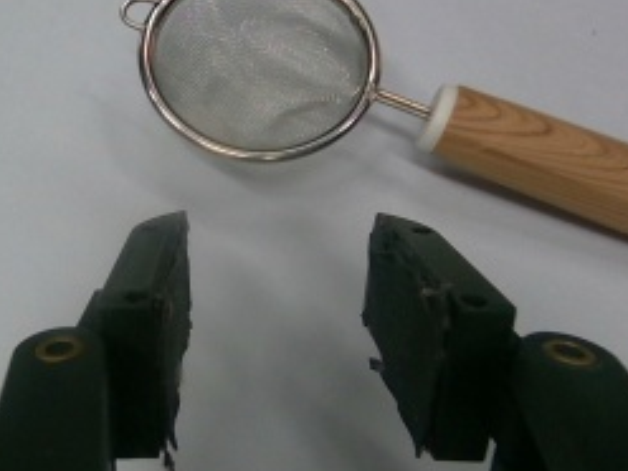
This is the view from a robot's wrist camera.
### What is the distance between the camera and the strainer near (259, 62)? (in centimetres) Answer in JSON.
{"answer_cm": 18.4}

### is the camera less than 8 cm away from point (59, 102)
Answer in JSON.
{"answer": false}

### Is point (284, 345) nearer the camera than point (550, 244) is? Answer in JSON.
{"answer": true}

